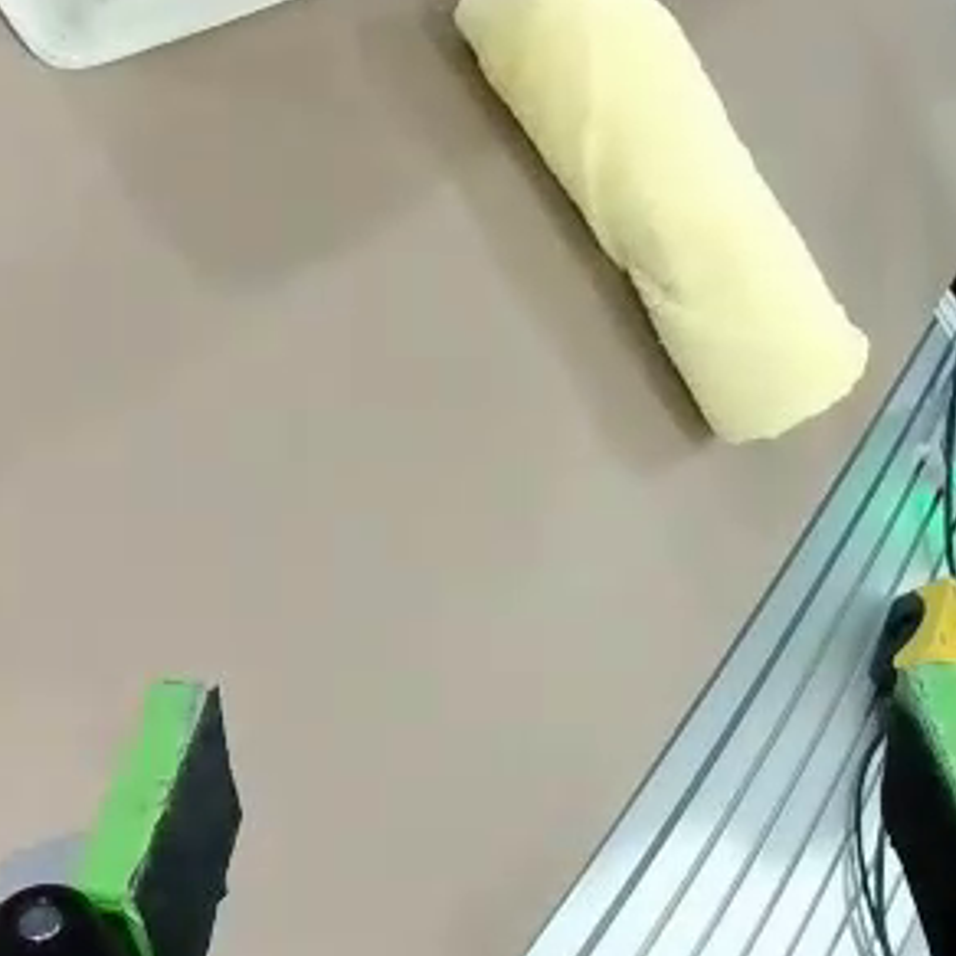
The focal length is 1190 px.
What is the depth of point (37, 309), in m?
0.326
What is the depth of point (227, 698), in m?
0.321
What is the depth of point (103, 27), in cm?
35.8
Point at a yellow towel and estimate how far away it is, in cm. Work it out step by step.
Pixel: (584, 54)
Edge pixels: (596, 234), (737, 144)
Size in the image = √((737 − 596)² + (234 − 144)²) = 167 px
Physical size ≈ 7.0 cm
Distance = focal length × physical size ÷ size in the image = 1190 × 7.0 ÷ 167 = 49.9 cm
